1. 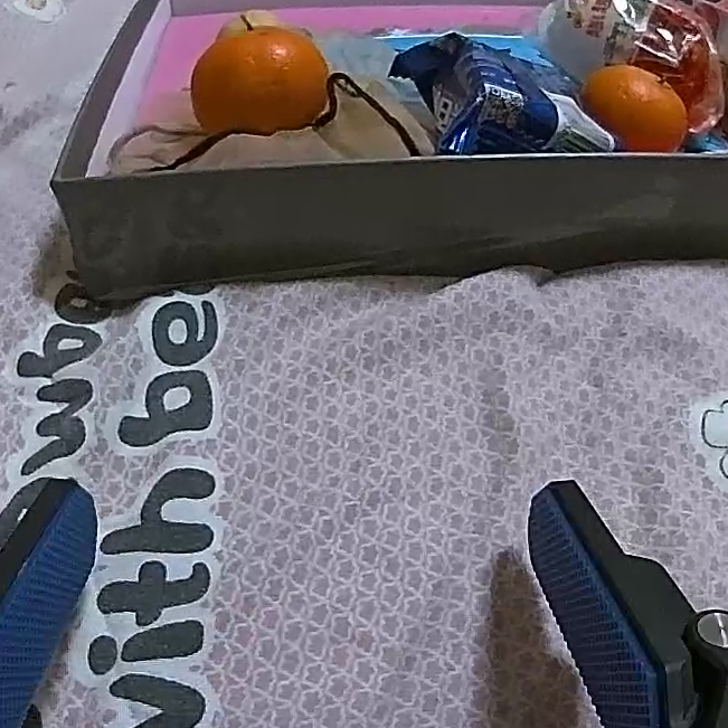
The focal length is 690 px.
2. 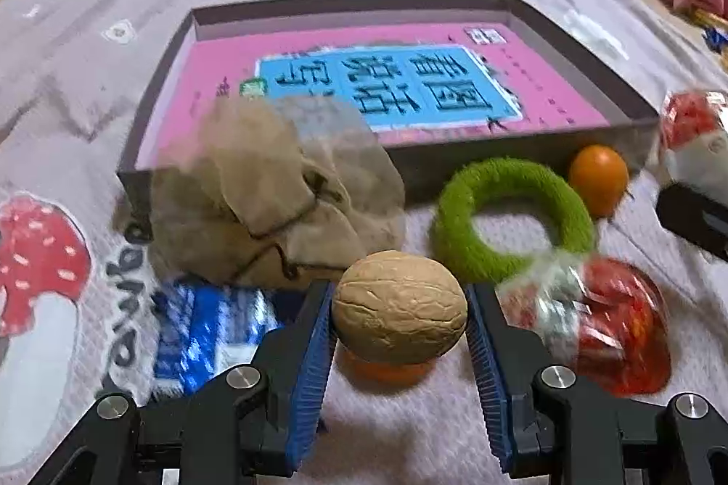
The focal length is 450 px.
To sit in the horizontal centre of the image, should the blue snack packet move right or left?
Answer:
right
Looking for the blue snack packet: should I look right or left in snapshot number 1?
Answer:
right
